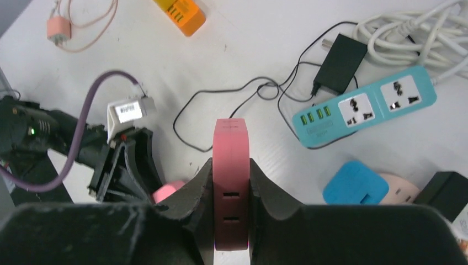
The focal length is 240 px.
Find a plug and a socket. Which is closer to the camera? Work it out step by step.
Plug: at (59, 25), depth ≈ 50.0 cm
Socket: at (400, 92), depth ≈ 27.4 cm
Comparison: 27.4 < 50.0
Closer: socket
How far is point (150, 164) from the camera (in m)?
0.374
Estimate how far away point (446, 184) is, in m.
0.242
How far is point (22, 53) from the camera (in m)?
0.561
